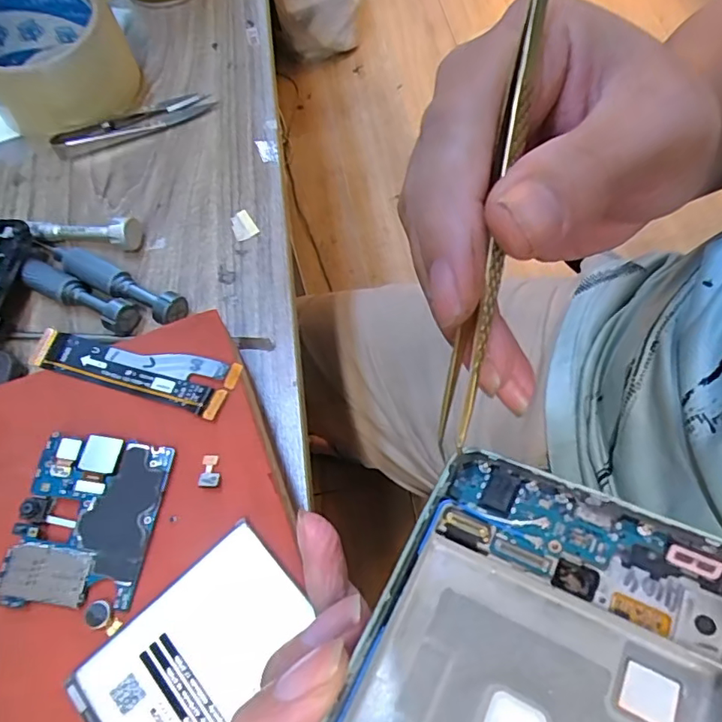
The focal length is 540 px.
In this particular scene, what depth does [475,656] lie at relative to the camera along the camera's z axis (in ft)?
0.388

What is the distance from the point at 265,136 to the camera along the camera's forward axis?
0.342m

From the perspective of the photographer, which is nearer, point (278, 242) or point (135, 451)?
point (135, 451)

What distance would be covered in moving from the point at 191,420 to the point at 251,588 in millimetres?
69

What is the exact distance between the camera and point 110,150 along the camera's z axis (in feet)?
1.137

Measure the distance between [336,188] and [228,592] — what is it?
4.184ft

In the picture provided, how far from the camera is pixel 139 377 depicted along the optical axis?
0.745 ft

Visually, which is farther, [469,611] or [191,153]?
[191,153]

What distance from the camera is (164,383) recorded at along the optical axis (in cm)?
22.4

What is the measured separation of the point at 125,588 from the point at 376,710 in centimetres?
11.4

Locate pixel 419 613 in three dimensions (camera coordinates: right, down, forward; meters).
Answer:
(0.014, 0.058, 0.124)

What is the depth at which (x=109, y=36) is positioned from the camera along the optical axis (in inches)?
13.34

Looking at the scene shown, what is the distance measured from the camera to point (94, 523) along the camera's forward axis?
0.645 feet

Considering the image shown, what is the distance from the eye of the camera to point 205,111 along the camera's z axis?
0.353m

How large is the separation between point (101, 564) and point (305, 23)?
5.630 ft

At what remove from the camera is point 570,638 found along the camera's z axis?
0.117 metres

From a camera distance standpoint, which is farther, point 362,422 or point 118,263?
point 362,422

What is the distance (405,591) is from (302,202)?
1258 millimetres

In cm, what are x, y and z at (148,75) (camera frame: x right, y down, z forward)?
(-14.9, -20.1, 37.7)

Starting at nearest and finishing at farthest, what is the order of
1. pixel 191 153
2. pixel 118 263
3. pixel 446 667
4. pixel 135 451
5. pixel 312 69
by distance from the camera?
pixel 446 667
pixel 135 451
pixel 118 263
pixel 191 153
pixel 312 69

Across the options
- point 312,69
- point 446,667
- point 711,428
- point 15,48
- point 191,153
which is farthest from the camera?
point 312,69

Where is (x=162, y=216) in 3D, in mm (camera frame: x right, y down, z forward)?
(-117, -85, 317)
